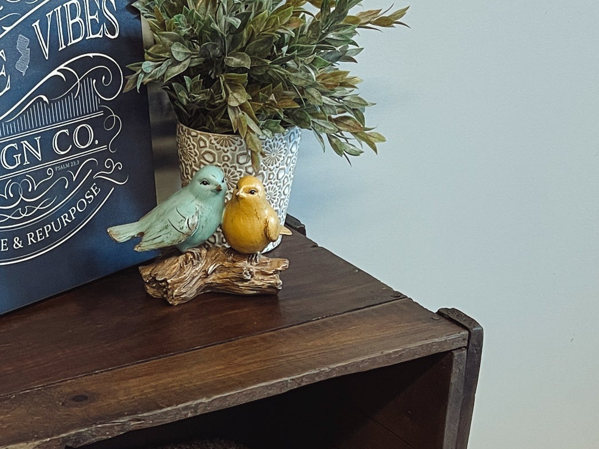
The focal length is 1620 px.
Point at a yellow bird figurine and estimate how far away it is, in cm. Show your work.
Pixel: (251, 219)
Opposite edges: (245, 177), (256, 253)
Span in pixels = sqrt((256 - 245)^2 + (253 - 177)^2) = 77 px
True span: about 5.8 cm
Distance from the camera = focal length * true span / span in pixels = 1620 * 5.8 / 77 = 122.0 cm
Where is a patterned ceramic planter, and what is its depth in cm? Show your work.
Pixel: (241, 161)
Opposite edges: (178, 145), (293, 174)
Span in pixels = sqrt((293 - 178)^2 + (174 - 145)^2) = 119 px
True span: about 9.0 cm
Distance from the camera = focal length * true span / span in pixels = 1620 * 9.0 / 119 = 122.5 cm
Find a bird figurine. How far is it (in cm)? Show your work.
Pixel: (181, 215)
Opposite edges: (114, 240), (227, 187)
Span in pixels = sqrt((227 - 114)^2 + (240 - 187)^2) = 125 px
True span: about 9.2 cm
Distance from the camera = focal length * true span / span in pixels = 1620 * 9.2 / 125 = 119.2 cm
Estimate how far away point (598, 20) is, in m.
1.487
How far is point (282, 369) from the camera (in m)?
1.143
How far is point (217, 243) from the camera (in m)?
1.237
